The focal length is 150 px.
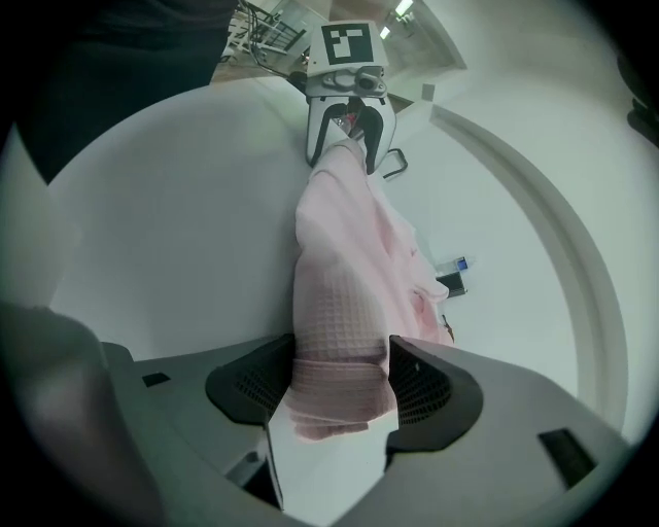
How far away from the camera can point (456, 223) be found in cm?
76.6

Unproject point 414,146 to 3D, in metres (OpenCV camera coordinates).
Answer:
(0.809, -1.197, 1.284)

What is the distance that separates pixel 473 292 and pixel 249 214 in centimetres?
88.4

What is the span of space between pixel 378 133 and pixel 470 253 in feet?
2.68

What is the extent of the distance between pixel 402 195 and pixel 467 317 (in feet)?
3.33

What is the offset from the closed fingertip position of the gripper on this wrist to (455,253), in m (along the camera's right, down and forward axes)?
(0.652, -0.102, 0.612)

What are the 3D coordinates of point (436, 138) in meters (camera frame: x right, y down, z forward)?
(0.968, -1.202, 1.107)

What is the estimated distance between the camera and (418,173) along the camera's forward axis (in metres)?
1.12

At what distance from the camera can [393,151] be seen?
144.6 cm

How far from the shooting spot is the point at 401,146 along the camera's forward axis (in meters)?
1.44

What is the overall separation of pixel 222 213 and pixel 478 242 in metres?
0.99

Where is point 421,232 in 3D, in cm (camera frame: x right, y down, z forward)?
(55.4, -19.8, 92.3)

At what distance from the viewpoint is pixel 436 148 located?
107.1 centimetres

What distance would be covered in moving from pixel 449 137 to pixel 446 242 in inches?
44.19

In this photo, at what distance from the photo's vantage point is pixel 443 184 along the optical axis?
914 millimetres

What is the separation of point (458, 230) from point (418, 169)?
29.16 inches

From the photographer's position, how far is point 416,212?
100.9 cm

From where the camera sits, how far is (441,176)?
949 millimetres

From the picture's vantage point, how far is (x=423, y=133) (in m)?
1.26

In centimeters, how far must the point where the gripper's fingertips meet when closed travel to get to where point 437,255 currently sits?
90.5
